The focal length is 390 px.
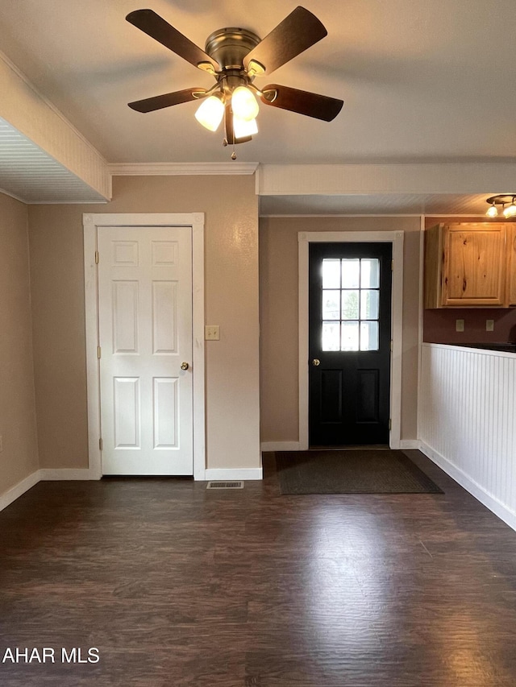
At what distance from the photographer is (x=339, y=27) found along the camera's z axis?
1587mm

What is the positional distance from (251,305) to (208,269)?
0.45m

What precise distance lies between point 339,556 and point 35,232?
10.5 ft

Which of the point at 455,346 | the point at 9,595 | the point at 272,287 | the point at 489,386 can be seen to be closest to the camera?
the point at 9,595

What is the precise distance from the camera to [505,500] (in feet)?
8.41

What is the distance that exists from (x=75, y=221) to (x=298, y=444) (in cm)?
284

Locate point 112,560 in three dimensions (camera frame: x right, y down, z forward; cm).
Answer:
(-80, 120, 217)

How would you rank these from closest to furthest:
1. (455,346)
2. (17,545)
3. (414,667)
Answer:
(414,667)
(17,545)
(455,346)

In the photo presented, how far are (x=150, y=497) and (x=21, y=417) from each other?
1.19m

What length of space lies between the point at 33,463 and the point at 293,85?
3273 mm

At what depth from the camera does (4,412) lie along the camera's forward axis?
286 cm

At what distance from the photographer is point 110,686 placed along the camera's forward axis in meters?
1.44

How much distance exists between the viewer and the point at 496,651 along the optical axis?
1.59m

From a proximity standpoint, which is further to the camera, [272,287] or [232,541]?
[272,287]

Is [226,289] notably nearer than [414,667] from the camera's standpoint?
No

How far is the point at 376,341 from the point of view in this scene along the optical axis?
12.9 ft

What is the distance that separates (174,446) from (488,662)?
93.1 inches

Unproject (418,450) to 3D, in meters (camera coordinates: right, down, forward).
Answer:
(1.59, 1.06, 3.88)

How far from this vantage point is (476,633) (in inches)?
65.9

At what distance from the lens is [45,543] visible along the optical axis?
7.68ft

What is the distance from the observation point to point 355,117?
7.52ft

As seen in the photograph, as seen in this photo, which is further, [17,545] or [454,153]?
[454,153]

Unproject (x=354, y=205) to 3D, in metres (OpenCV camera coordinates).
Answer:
(0.85, -1.21, 3.44)
